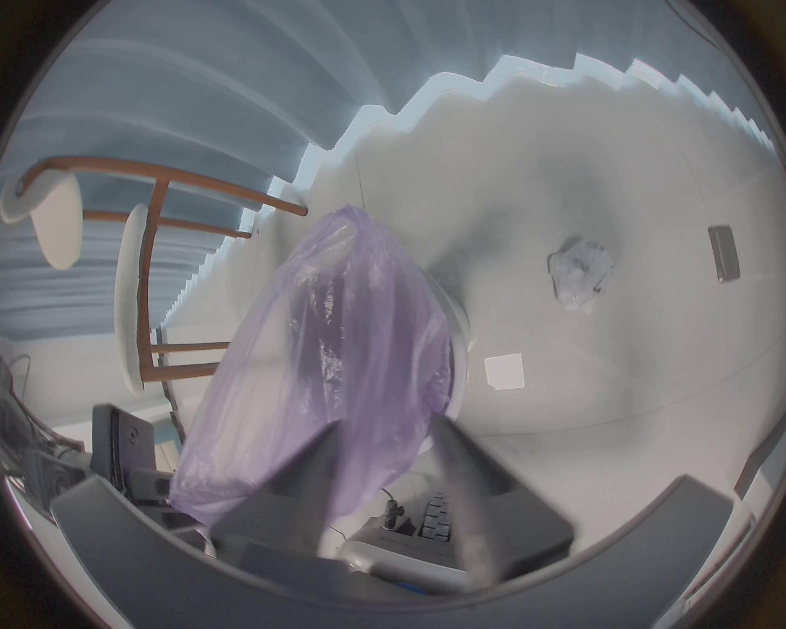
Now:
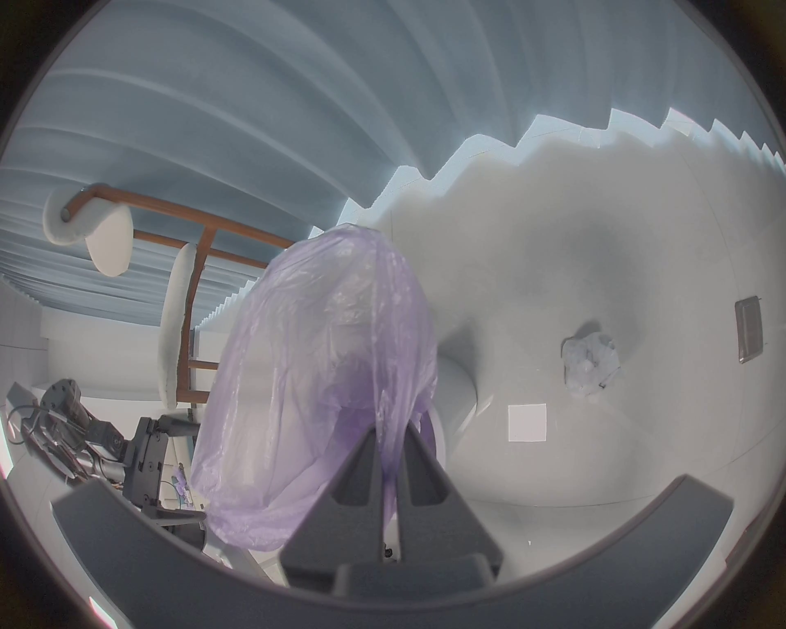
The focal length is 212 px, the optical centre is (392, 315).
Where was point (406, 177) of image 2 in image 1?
[371, 115]
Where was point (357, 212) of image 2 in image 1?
[319, 156]
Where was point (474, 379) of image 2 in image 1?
[463, 304]
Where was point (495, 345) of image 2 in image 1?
[481, 268]
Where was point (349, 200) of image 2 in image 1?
[310, 145]
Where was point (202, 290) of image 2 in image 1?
[157, 276]
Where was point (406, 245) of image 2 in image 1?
[376, 182]
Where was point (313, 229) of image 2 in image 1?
[274, 179]
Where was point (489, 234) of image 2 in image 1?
[463, 161]
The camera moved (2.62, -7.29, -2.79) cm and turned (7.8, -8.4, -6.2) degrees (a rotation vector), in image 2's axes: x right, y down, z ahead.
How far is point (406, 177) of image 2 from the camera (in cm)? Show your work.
In image 1: (371, 115)
Lens distortion: too large to triangulate
Estimated depth ≈ 52.7 cm
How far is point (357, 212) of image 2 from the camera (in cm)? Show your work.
In image 1: (319, 156)
Lens distortion: too large to triangulate
Estimated depth ≈ 62.8 cm
